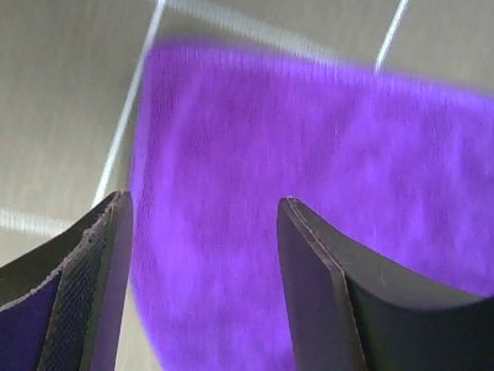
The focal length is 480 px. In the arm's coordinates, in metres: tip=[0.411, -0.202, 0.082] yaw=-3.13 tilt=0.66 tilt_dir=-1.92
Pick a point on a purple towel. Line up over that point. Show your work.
Purple towel: pixel (479, 193)
Going straight down, the gripper lands at: (165, 151)
Offset right in the image ≈ 0.174 m
Offset up in the image ≈ -0.036 m
Image right, in the arm's axes = (cos(yaw), sin(yaw)) = (cos(-3.13), sin(-3.13)) = (-1.000, -0.012)
Image up, in the arm's axes = (-sin(yaw), cos(yaw)) = (0.012, -1.000)
Move = offset right * image right + offset up * image up = 0.174 * (-1.000, -0.012) + (-0.036) * (0.012, -1.000) = (-0.174, 0.034) m
New position = tip + move = (0.411, -0.202) + (-0.174, 0.034) = (0.237, -0.168) m
Length of the move = sqrt((-0.174)^2 + 0.034^2) = 0.177 m
Already lined up (within 0.02 m)? 0.177 >= 0.02, so no
